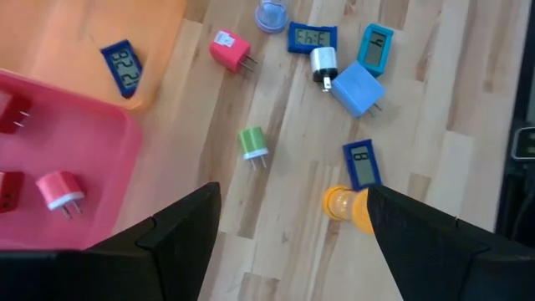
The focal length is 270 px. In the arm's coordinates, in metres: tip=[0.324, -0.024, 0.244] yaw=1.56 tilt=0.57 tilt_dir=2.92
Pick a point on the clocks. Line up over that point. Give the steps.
Clocks: pixel (313, 38)
Where the gripper would land: (253, 208)
Gap right in the image ≈ 0.073 m
Gap up in the image ≈ 0.215 m
Image right, in the arm's axes = (cos(yaw), sin(yaw)) = (cos(1.56), sin(1.56)) = (0.011, 1.000)
Image up, in the arm's axes = (-sin(yaw), cos(yaw)) = (-1.000, 0.011)
Move = gap right * image right + gap up * image up = 0.073 * (0.011, 1.000) + 0.215 * (-1.000, 0.011) = (-0.214, 0.075) m
Target = tip + move = (0.324, -0.024) + (-0.214, 0.075) = (0.110, 0.051) m
Distance to move = sqrt((-0.214)^2 + 0.075^2) = 0.227 m
Lined up before moving (within 0.02 m)? 0.227 >= 0.02, so no
